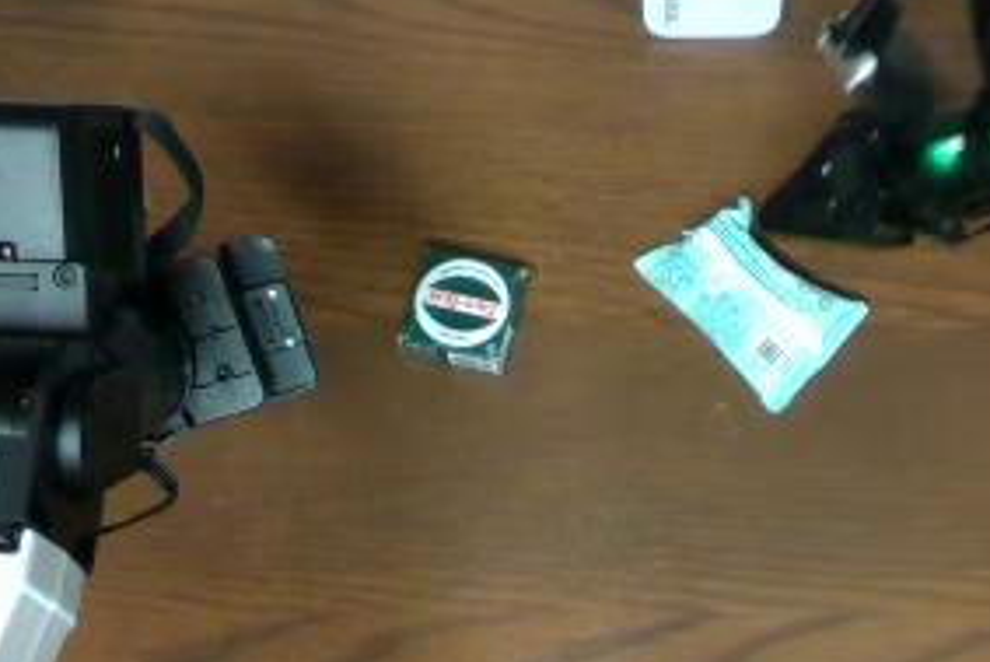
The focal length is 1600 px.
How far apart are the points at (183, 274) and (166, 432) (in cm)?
6.3
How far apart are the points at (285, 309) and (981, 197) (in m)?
0.373
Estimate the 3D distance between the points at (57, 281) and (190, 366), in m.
0.124
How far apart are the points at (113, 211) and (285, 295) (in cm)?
12.9
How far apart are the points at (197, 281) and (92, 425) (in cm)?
16.6
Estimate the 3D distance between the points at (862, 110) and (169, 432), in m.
0.393
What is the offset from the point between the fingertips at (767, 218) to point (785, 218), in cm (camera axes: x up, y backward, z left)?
-0.2, 1.5, -0.9
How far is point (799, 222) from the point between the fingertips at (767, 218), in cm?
2.9
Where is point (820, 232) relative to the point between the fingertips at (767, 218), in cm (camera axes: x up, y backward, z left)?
-1.2, 3.7, -2.6
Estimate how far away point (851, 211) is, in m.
0.834
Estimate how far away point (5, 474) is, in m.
0.443
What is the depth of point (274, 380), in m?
0.656
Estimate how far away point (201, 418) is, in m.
0.636
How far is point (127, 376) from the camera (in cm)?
50.1
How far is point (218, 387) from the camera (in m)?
0.634
